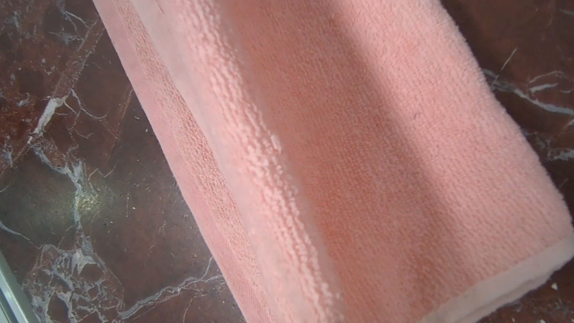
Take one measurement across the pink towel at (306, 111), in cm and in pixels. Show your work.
Physical size: about 19.1 cm
Opposite edges: (181, 190), (451, 21)
Apparent size = sqrt((451 - 181)^2 + (190 - 21)^2) = 319 px
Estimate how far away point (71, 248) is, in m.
0.238
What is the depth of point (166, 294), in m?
0.214
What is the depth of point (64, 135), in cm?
24.2
